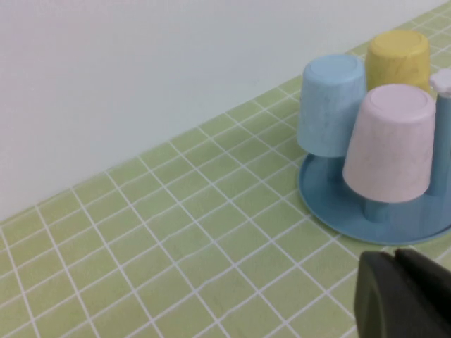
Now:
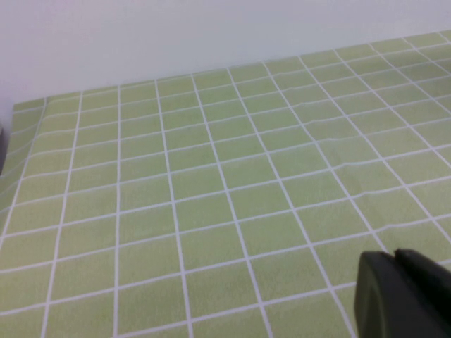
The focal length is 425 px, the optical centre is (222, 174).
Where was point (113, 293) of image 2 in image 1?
out of view
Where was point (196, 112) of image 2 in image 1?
[54, 255]
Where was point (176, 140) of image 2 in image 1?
[39, 302]
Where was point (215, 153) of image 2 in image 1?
[83, 306]
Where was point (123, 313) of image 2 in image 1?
out of view
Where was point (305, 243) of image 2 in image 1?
out of view
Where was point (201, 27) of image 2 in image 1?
[32, 165]
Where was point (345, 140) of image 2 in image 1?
[201, 252]
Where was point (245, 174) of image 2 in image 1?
[118, 325]
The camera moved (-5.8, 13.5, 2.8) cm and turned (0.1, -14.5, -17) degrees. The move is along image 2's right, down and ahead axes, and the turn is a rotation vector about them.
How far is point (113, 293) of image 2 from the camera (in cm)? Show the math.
Same point in image 1: out of view, so can't triangulate
Depth ~ 33.3 cm
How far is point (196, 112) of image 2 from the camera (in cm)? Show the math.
Same point in image 1: (54, 255)
Lens distortion: small
With the camera's turn undone = (54, 255) rotated by (-0.1, 14.5, 17) degrees = (153, 216)
Shift in y = 216 - 112 = 104 px
Pixels from centre = 216 - 174 = 42 px
Depth = (focal length * move down - pixels from centre * move ahead) / shift = (425 * 13.5 - 42 * 2.8) / 104 = (5737.5 - 117.6) / 104 = 5619.9 / 104 = 54.0 cm
